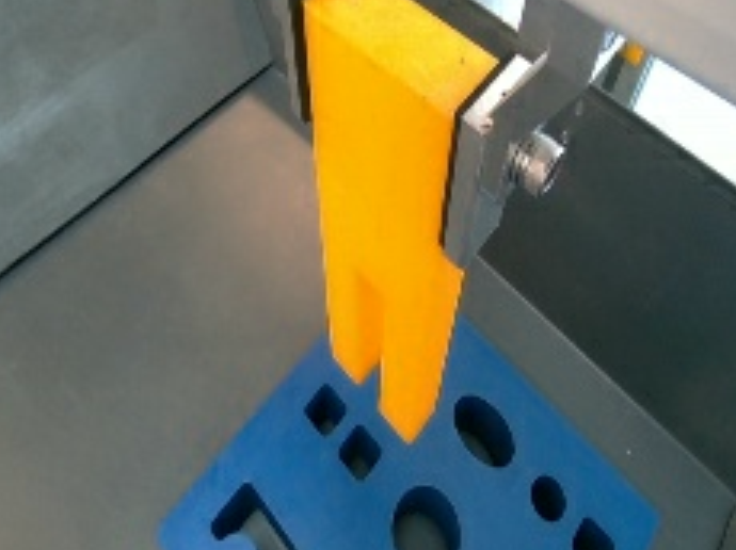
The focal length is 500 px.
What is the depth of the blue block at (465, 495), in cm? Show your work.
Physical span ≈ 29.2 cm
Opposite edges: (187, 495), (638, 495)
Span in pixels = 638 - 187 = 451 px
Distance from the camera = focal length · physical span / span in pixels = 500 · 29.2 / 451 = 32.4 cm
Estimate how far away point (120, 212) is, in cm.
47.5
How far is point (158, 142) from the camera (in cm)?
50.9
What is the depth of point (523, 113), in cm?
10.5
